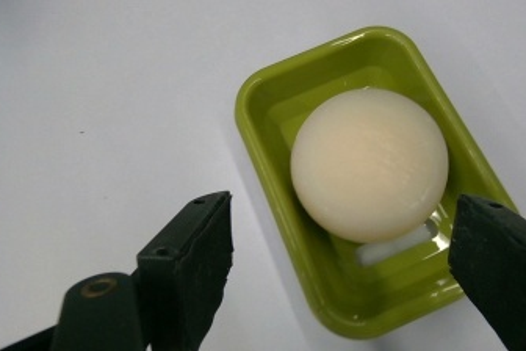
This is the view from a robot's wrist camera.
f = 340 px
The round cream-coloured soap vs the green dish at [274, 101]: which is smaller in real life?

The round cream-coloured soap

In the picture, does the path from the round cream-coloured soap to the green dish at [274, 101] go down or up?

Up

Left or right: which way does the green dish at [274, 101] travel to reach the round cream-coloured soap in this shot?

Right

